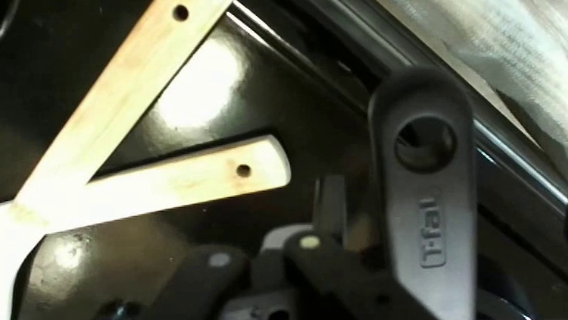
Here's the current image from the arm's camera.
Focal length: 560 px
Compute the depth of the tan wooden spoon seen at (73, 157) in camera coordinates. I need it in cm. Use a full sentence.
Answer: The tan wooden spoon seen at (73, 157) sits 26.9 centimetres from the camera.
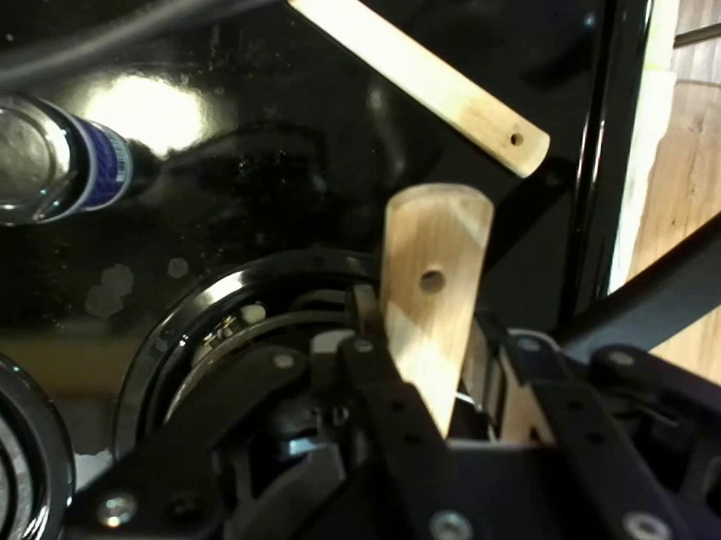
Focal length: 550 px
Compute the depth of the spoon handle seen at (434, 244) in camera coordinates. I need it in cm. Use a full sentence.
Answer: The spoon handle seen at (434, 244) sits 14.6 centimetres from the camera.
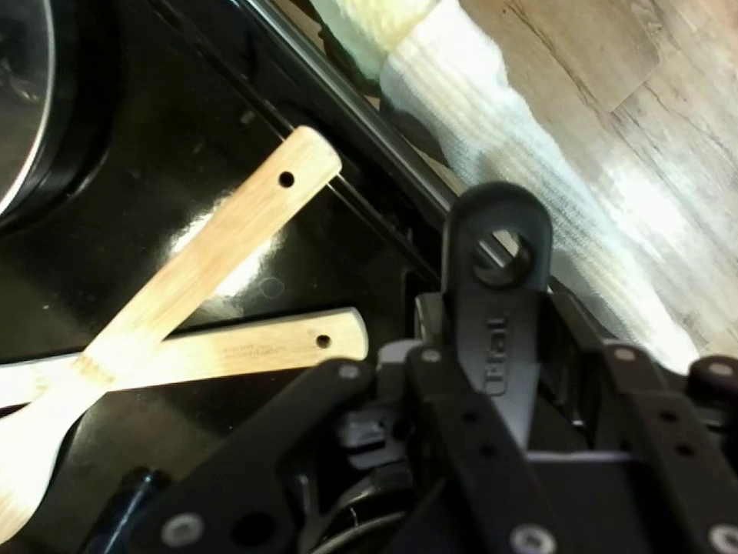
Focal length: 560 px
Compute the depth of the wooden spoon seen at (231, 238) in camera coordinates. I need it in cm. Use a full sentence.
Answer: The wooden spoon seen at (231, 238) sits 24.4 centimetres from the camera.
